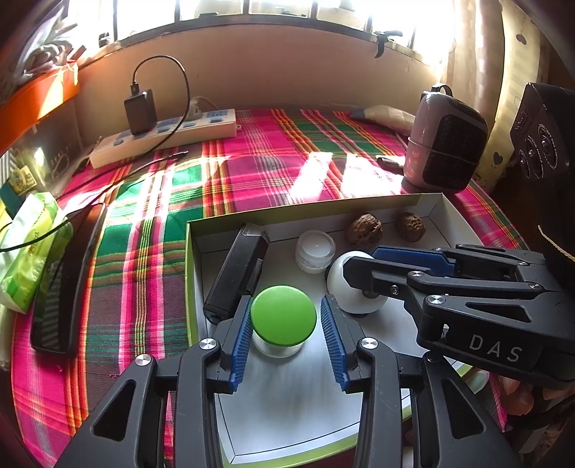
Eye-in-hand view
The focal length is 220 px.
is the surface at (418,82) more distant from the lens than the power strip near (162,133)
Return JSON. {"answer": true}
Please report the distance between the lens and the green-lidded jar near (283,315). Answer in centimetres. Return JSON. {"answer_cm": 10.4}
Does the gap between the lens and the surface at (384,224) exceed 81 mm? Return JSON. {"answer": true}
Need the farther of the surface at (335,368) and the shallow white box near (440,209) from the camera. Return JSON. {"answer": "shallow white box near (440,209)"}
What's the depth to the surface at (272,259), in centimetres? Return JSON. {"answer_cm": 16.1}
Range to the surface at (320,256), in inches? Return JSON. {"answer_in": 5.7}
